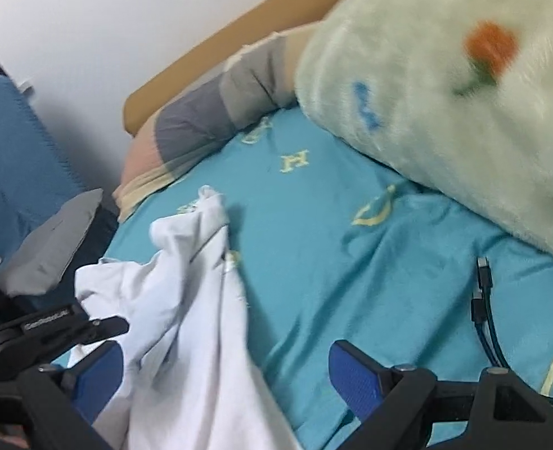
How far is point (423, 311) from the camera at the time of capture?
0.261 meters

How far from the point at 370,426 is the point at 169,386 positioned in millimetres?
275

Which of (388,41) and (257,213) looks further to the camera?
(257,213)

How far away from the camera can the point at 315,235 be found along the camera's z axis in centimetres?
39.2

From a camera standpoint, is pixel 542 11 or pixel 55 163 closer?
pixel 542 11

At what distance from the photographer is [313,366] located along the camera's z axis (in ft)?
0.882

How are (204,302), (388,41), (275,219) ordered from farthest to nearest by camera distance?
1. (275,219)
2. (204,302)
3. (388,41)

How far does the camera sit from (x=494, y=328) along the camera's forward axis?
0.225 meters

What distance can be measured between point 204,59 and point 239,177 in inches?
20.52

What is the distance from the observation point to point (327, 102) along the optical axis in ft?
1.333

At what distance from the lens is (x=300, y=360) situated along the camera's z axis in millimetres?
277

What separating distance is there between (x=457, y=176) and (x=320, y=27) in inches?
8.75

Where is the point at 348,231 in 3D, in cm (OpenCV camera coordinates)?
(6.3, 0.5, 36.5)

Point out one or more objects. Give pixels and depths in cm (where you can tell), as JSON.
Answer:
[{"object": "black cable", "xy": [478, 310]}, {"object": "green fleece blanket", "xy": [512, 79], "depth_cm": 20.8}]

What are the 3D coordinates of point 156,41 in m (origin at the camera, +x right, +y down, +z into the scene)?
(-0.325, -0.521, 1.066)

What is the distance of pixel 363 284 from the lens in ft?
1.009

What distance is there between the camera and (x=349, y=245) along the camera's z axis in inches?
13.86

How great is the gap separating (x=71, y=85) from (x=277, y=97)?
0.832 m
